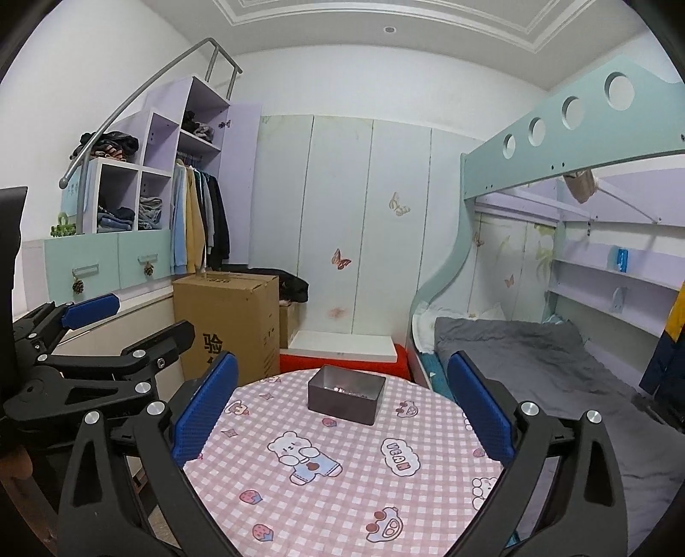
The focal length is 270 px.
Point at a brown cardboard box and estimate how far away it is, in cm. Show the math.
Pixel: (289, 320)
Opposite edges: (289, 301), (289, 343)
Apparent size = 343 − 301 = 42 px
Actual size ≈ 24.9 cm
Depth = focal length × actual size / apparent size = 270 × 24.9 / 42 = 160.1 cm
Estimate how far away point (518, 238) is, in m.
1.572
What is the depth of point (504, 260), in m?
1.607
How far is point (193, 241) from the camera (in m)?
1.214
